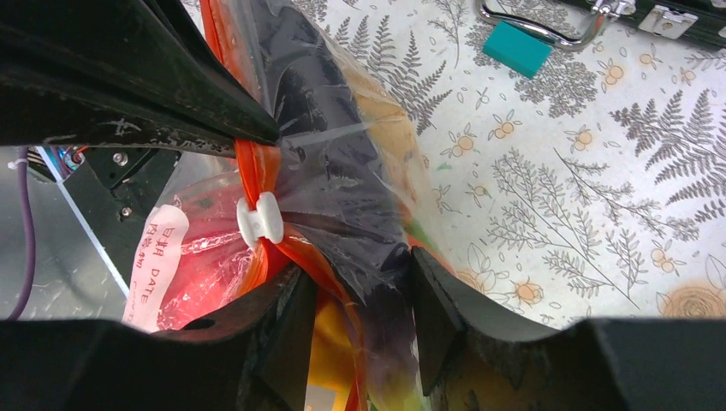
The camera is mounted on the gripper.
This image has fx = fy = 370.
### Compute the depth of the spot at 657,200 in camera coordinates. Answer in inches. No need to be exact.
Around 11 inches.

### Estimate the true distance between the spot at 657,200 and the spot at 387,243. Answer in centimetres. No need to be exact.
Around 27 centimetres.

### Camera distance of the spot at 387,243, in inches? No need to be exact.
Around 5 inches.

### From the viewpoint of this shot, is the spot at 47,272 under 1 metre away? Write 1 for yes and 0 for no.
1

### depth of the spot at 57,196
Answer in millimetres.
Around 397 millimetres.

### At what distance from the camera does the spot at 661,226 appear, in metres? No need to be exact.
Around 0.28 metres.

